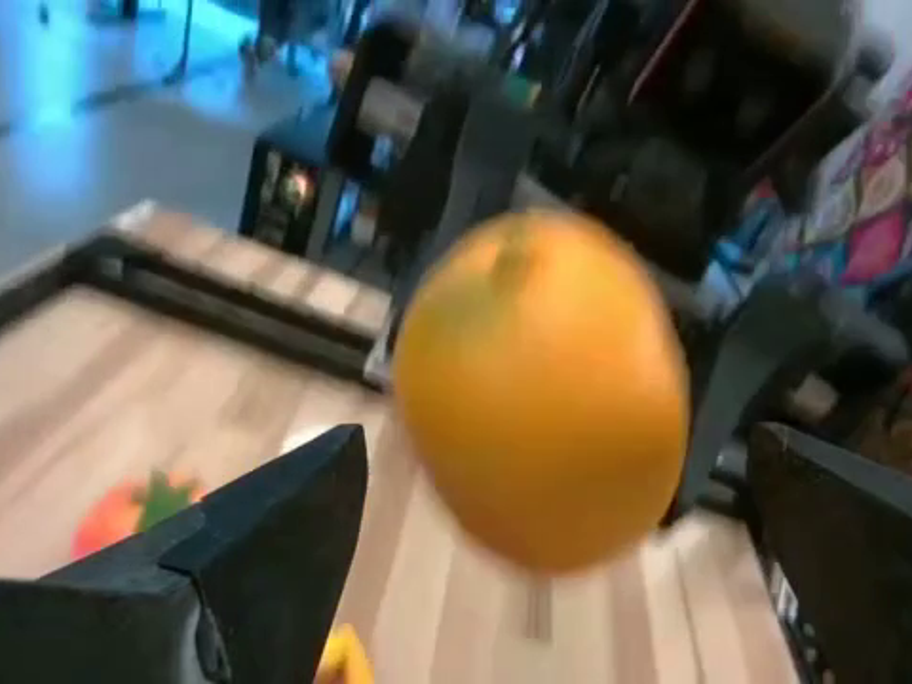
Measured sideways from the fingers, the position of the orange at <542, 388> is 4 millimetres left.
The orange at <542, 388> lies at roughly 95 millimetres from the camera.
To point right at the orange at <542, 388>, the image-frame shift for the gripper is up.
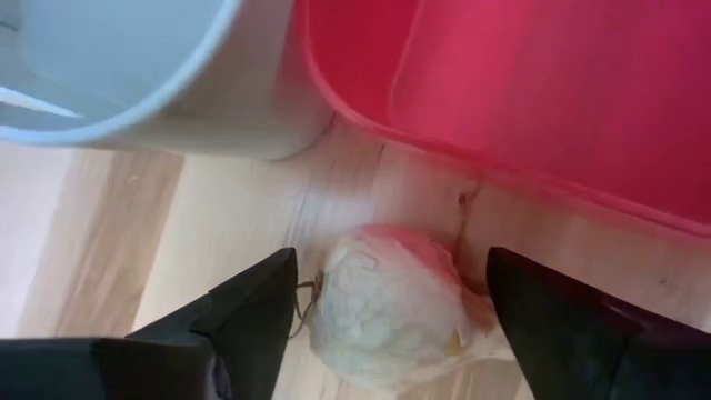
Measured sideways from the fingers, the position of the red basket at <533, 100> is 43 millimetres right.
The garlic bulb at <382, 302> lies at roughly 88 millimetres from the camera.
To point right at the red basket at <533, 100>, the image-frame shift for the gripper is up.
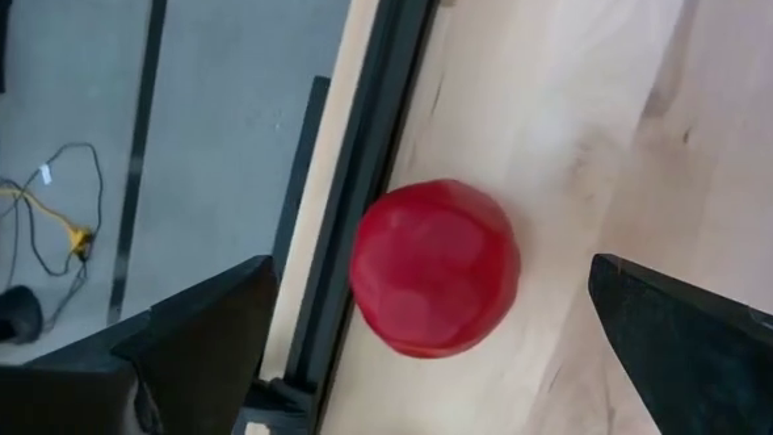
Measured sideways from the fingers, the position of the black frame rail is 24 millimetres left.
The black frame rail lies at roughly 190 millimetres from the camera.
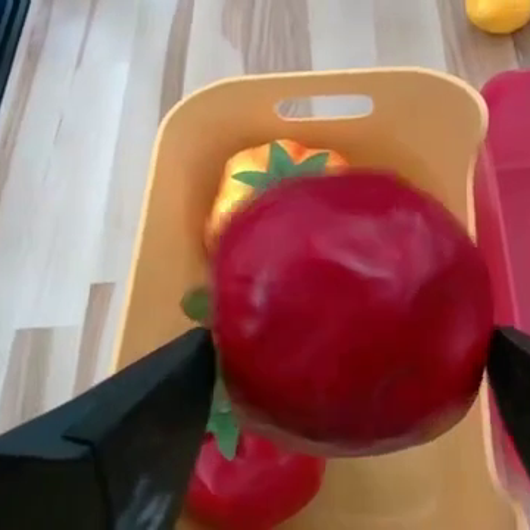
Measured sideways from the fingers, the position of the orange tub at <168, 192> is 73 millimetres left.
The orange tub at <168, 192> lies at roughly 212 millimetres from the camera.
